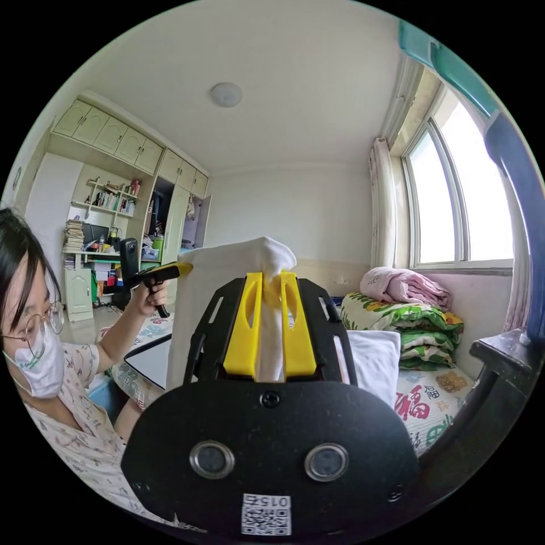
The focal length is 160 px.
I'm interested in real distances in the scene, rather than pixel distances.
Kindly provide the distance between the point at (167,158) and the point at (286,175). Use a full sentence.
distance from the point at (167,158) to the point at (286,175) is roughly 237.4 centimeters

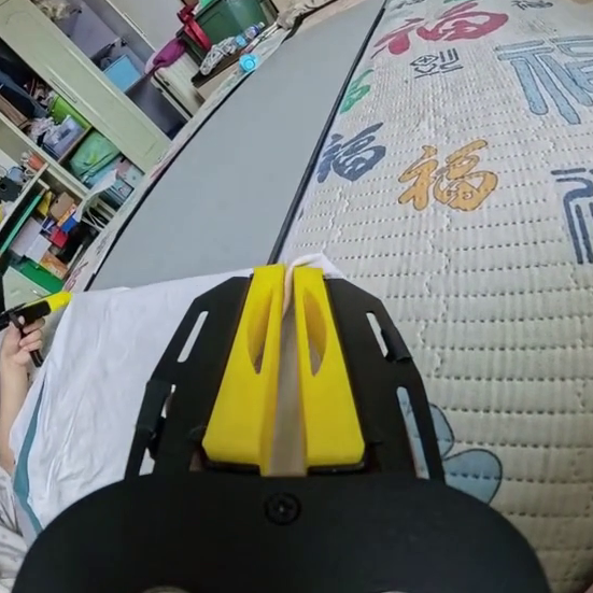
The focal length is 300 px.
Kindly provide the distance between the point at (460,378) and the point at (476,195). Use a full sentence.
distance from the point at (460,378) to the point at (476,195) is roughly 11.4 centimeters

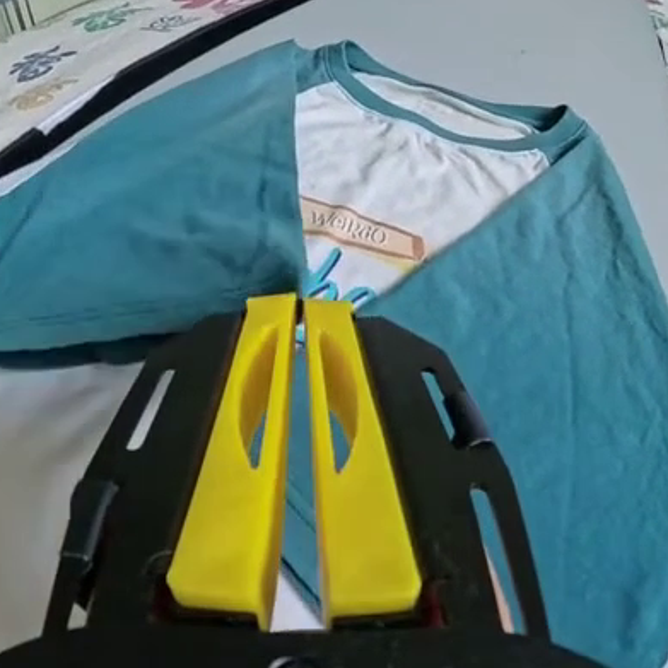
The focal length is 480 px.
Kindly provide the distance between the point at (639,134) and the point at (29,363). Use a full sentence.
distance from the point at (639,134) to the point at (29,363) is roughly 53.4 centimeters

